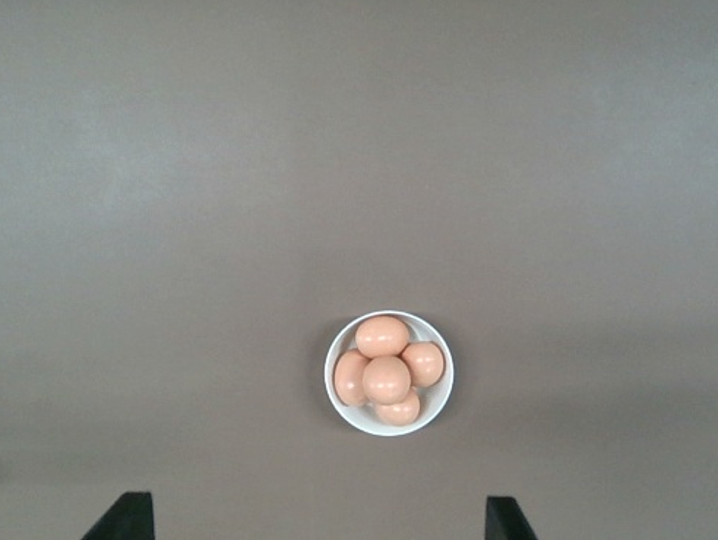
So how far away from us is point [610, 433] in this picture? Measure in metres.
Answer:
That's 0.56 m.
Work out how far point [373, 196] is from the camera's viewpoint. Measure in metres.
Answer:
It's roughly 0.55 m from the lens.
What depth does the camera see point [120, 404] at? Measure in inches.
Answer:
Somewhere near 23 in.
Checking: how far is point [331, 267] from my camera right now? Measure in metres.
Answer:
Estimated at 0.56 m.
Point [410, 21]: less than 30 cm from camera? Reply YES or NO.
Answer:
NO
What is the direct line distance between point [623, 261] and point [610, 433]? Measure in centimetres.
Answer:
Looks like 18 cm.
